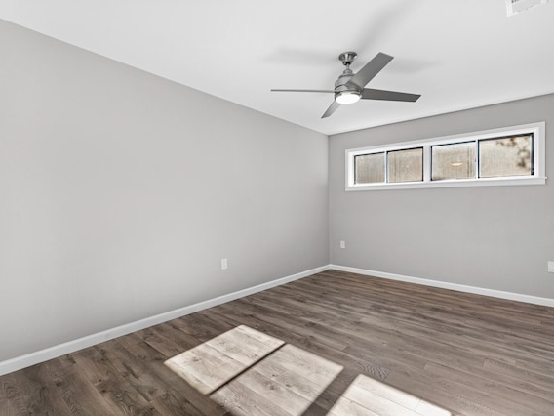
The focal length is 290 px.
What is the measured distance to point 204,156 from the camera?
10.7 ft

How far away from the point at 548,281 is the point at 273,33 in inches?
154

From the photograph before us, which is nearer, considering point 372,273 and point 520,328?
point 520,328

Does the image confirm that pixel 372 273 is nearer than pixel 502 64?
No

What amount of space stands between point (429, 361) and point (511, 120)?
307 centimetres

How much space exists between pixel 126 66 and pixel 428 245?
4184 millimetres

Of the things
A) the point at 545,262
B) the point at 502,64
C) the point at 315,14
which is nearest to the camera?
the point at 315,14

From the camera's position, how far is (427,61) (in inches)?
101

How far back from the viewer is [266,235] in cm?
401

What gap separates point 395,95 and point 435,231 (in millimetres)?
2316

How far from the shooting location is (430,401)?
1.69 meters

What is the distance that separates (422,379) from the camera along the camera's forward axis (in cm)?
191

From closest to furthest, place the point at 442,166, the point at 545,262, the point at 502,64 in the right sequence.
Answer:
the point at 502,64 < the point at 545,262 < the point at 442,166

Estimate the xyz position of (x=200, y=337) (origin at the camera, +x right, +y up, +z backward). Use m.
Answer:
(-0.66, -1.11, -2.53)

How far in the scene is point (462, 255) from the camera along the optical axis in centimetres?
384

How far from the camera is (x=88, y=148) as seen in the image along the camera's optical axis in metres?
2.40

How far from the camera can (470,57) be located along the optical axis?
8.17ft

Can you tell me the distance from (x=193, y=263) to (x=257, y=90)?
199 cm

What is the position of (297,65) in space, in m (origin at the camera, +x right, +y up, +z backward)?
(0.19, 1.27, -2.64)

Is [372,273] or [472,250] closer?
[472,250]

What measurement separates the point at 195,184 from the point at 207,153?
38 centimetres

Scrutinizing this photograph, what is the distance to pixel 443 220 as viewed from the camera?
13.1 feet

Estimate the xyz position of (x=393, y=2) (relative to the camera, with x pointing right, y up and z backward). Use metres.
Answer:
(0.72, 1.27, -1.81)
